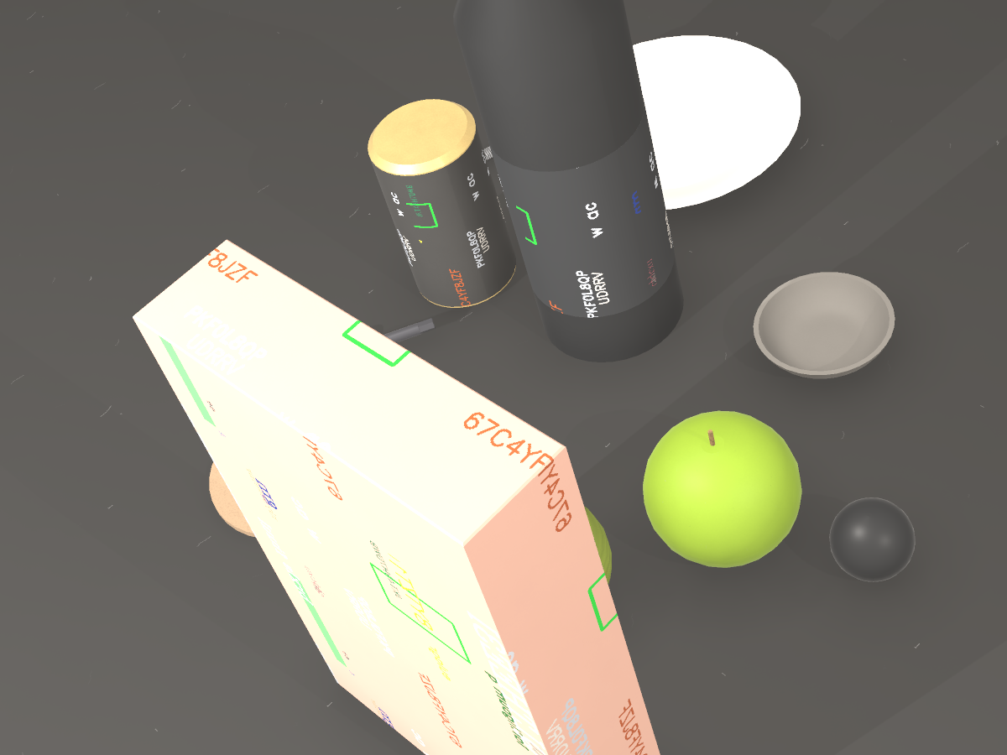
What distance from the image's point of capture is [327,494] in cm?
65.1

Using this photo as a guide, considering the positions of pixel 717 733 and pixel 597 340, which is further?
pixel 597 340

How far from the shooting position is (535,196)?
2.990 ft

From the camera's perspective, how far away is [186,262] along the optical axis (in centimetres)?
114.9

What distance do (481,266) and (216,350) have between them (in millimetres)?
393

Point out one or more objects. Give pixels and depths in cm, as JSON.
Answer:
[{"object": "bowl", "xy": [824, 325], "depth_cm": 98.1}, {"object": "box", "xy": [404, 520], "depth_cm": 60.0}]

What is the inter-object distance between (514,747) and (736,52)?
1.942 ft

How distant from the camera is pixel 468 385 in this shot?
1017 millimetres

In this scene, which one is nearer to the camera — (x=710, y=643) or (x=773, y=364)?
(x=710, y=643)

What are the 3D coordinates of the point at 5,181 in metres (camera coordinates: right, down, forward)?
(-0.373, -0.147, 1.256)

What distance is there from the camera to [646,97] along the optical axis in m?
1.15

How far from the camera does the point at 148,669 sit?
929 millimetres

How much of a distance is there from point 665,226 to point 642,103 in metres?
0.09

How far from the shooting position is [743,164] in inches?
42.33

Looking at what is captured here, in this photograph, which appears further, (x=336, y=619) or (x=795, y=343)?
(x=795, y=343)

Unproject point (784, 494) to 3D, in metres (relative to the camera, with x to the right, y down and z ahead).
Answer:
(0.142, 0.059, 0.846)

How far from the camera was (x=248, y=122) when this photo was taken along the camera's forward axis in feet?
4.06

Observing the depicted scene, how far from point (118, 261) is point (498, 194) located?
27.1 centimetres
